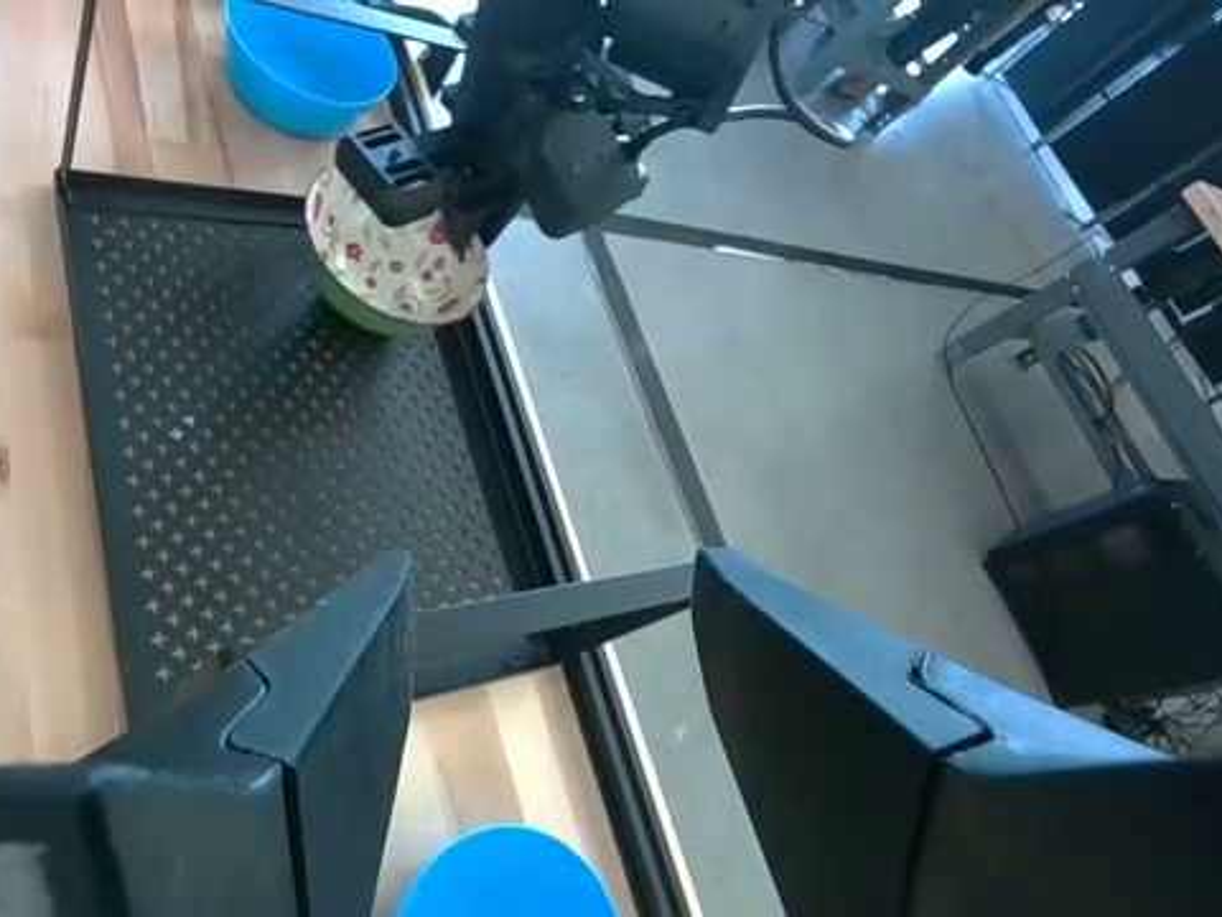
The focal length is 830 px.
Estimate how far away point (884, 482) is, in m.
2.32
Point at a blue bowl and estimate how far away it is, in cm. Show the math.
Position in the image: (309, 64)
Edges: (227, 56), (382, 97)
Size in pixels = √((382 - 227)² + (97 - 56)²) = 160 px
True size ≈ 10.6 cm
Distance = focal length · true size / size in pixels = 830 · 10.6 / 160 = 55.0 cm
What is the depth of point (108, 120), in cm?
49.5
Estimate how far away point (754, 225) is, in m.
2.61
